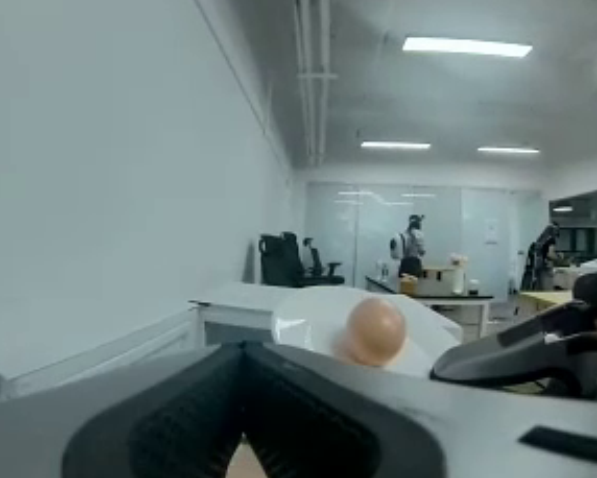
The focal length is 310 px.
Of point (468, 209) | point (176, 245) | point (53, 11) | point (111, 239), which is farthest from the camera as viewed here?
point (468, 209)

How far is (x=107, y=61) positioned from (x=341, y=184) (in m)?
5.274

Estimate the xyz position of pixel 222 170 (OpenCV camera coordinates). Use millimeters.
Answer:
(-429, -391, 1721)

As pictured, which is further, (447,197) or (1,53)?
(447,197)

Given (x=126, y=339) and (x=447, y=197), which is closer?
(x=126, y=339)

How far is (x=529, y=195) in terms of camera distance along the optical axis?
5204 millimetres

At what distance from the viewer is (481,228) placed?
5.290m

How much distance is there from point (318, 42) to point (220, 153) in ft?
5.455

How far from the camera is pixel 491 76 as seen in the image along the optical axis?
390.5cm

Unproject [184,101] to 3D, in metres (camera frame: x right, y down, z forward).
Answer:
(-0.453, -0.558, 1.138)

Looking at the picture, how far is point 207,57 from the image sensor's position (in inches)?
52.04

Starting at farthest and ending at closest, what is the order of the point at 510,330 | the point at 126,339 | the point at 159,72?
the point at 159,72
the point at 126,339
the point at 510,330

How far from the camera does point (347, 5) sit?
2.944 m

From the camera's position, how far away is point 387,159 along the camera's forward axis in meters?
5.600

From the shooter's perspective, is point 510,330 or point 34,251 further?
point 34,251

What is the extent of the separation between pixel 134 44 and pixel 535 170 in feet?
21.783

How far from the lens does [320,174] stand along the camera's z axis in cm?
580.5

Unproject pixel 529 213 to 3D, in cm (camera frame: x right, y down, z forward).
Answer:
(414.0, -33.4, 517.4)

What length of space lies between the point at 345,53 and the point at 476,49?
189.5 cm

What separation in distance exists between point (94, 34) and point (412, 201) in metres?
5.519

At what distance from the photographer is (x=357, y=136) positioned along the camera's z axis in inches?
225.53

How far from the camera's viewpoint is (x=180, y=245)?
1.240 meters

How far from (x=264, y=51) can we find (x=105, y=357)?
305.4cm
